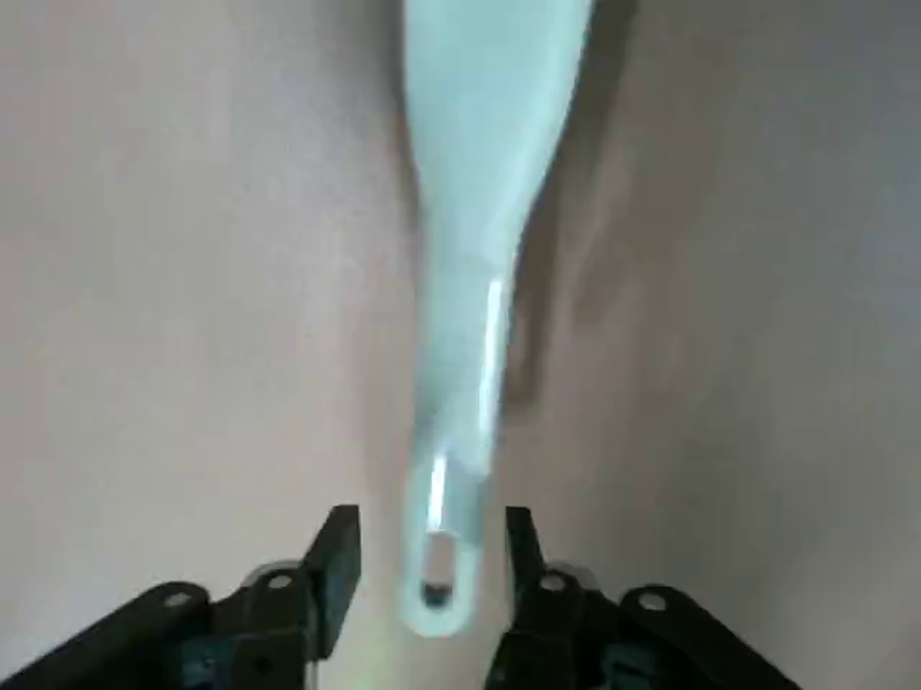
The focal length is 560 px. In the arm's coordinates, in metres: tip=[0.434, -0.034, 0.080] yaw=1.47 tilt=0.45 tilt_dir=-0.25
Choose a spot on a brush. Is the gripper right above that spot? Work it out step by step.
Brush: at (484, 217)
Going straight down, the gripper lands at: (433, 532)
Error right in the image ≈ 0.013 m
Error up in the image ≈ 0.084 m
Image right, in the arm's axes = (cos(yaw), sin(yaw)) = (cos(1.47), sin(1.47)) = (0.101, 0.995)
Image up, in the arm's axes = (-sin(yaw), cos(yaw)) = (-0.995, 0.101)
Move = error right × image right + error up × image up = 0.013 × (0.101, 0.995) + 0.084 × (-0.995, 0.101) = (-0.082, 0.021) m
New position = tip + move = (0.434, -0.034) + (-0.082, 0.021) = (0.352, -0.013) m
Distance to move = √((-0.082)² + 0.021²) = 0.085 m
Lined up (within 0.02 m)? 0.085 ≥ 0.02, so no
